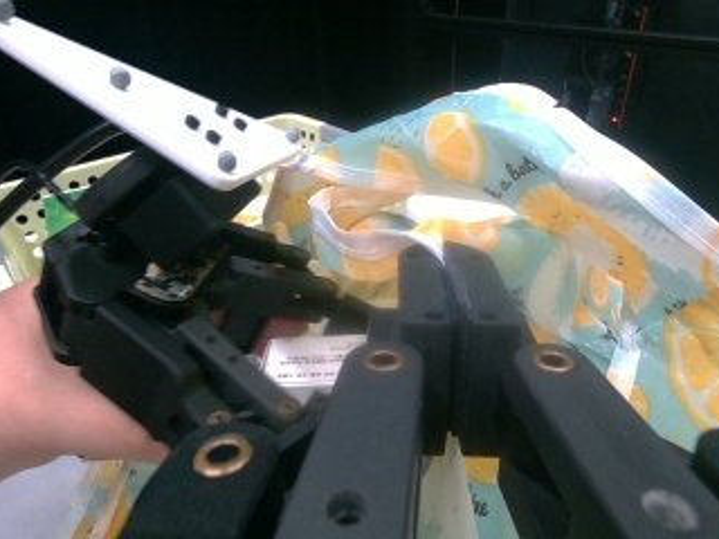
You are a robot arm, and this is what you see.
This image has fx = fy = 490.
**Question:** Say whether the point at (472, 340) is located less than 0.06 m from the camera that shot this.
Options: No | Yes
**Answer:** No

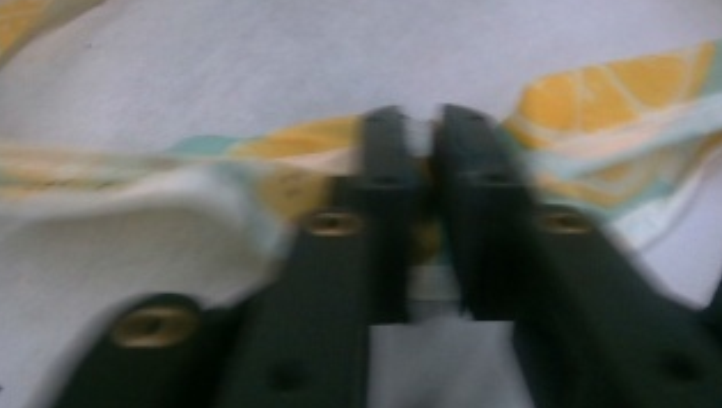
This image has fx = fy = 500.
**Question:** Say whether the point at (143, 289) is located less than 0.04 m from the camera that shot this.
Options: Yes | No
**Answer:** No

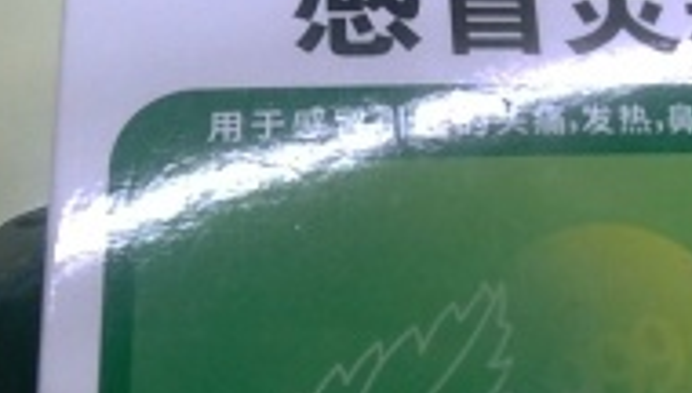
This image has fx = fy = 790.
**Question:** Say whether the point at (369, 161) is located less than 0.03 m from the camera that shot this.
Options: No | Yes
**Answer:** No

